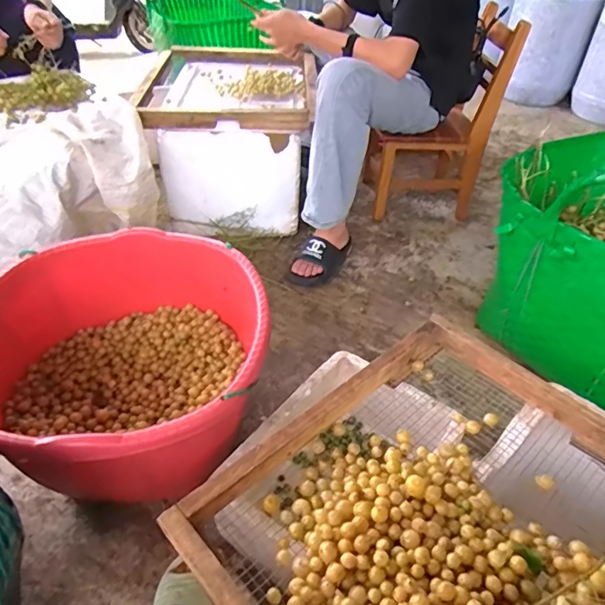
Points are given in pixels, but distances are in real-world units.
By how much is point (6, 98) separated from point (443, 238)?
4.115 feet

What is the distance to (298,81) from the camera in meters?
1.39

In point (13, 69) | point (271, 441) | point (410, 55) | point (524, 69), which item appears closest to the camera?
point (271, 441)

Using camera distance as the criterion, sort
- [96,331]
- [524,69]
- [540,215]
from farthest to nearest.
[524,69] → [96,331] → [540,215]

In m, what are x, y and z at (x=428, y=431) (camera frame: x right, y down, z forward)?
(0.222, 0.227, 0.875)

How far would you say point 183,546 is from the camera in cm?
46.0

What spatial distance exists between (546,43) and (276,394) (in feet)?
6.52

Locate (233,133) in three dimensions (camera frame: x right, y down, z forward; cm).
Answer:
(-17.0, -41.6, 122.2)

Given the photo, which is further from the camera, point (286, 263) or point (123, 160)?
point (286, 263)

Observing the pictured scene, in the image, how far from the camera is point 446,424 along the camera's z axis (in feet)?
2.85

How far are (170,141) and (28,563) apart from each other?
0.92m

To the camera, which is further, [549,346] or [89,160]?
[89,160]

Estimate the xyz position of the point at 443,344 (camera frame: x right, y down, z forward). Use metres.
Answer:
(0.200, 0.059, 0.705)

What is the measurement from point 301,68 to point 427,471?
125.9cm

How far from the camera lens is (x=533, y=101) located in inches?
87.78

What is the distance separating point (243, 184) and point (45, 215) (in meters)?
0.49

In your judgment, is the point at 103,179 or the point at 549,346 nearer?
the point at 549,346

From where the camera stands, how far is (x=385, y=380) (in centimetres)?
65.4

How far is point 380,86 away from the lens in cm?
107.8

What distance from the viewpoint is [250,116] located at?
1196 millimetres

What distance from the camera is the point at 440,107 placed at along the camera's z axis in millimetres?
1338

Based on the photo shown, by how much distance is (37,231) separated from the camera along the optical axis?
3.468ft

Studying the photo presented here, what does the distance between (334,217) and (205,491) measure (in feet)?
2.70
